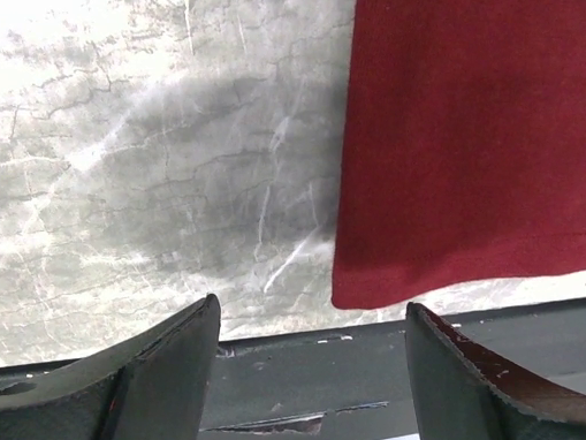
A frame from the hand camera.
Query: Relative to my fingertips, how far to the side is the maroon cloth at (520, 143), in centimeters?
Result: Probably 6.6 cm right.
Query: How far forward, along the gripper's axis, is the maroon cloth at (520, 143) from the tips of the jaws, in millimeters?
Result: 37 mm or so.
